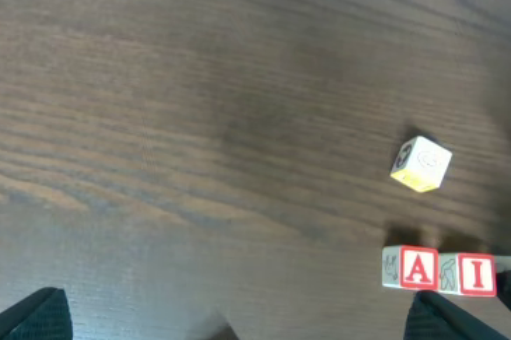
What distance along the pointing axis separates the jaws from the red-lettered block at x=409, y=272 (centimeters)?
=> Around 18.4 centimeters to go.
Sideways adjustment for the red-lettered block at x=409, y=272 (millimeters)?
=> About 126 millimeters to the right.
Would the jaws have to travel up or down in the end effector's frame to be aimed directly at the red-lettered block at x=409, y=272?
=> You'd move down.
